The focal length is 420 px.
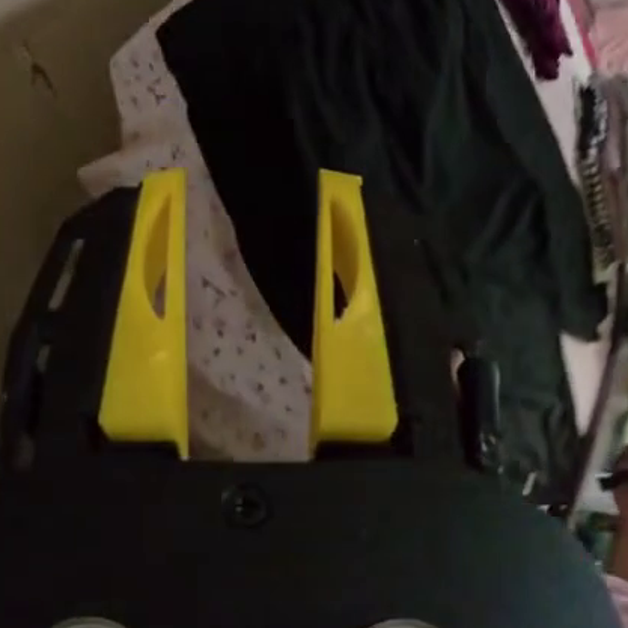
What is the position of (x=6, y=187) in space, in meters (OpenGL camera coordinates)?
(-0.755, 0.267, -0.836)

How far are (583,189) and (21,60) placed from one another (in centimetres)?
144.9

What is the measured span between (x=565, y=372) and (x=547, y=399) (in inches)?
4.45

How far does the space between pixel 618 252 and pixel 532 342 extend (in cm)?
67.8

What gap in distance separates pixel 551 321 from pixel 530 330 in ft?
0.381

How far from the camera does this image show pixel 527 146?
547 mm

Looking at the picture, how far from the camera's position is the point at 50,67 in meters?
0.835

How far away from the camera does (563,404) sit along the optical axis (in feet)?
2.615

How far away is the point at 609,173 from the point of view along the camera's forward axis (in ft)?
2.666

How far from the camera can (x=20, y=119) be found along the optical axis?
82.0cm

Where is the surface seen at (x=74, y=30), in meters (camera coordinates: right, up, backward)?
(-0.654, 0.738, -0.849)

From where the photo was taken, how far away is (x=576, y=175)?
0.825 m

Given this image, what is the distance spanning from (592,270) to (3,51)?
158.8 cm

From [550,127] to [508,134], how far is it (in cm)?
21.9

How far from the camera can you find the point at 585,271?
0.857m

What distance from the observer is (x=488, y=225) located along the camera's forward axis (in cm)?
46.0

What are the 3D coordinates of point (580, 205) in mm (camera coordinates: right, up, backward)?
(564, 185, -786)

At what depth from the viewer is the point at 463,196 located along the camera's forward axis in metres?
0.420
